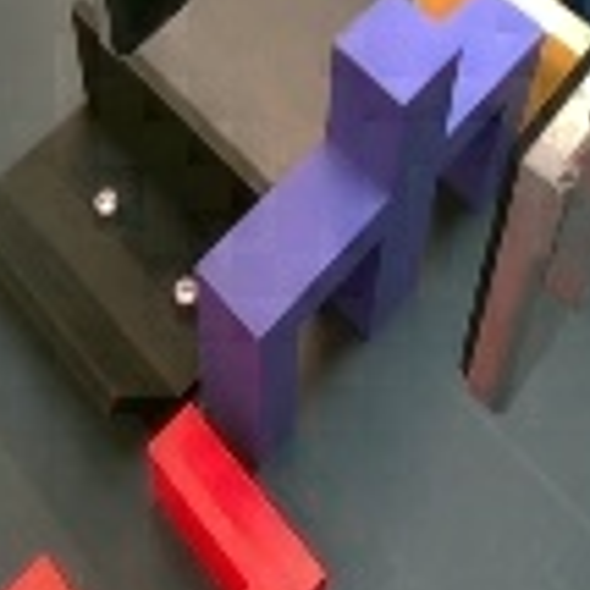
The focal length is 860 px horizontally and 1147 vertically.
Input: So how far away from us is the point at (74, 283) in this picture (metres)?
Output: The camera is 0.343 metres from the point at (74, 283).
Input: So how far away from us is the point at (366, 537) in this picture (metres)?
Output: The camera is 0.312 metres from the point at (366, 537).
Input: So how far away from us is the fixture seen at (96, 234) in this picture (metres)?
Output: The camera is 0.362 metres from the fixture seen at (96, 234).
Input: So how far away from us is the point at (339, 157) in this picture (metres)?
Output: The camera is 0.303 metres from the point at (339, 157).
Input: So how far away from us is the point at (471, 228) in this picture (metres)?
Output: The camera is 0.378 metres from the point at (471, 228).
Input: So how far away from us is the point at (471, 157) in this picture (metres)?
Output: The camera is 0.370 metres from the point at (471, 157).
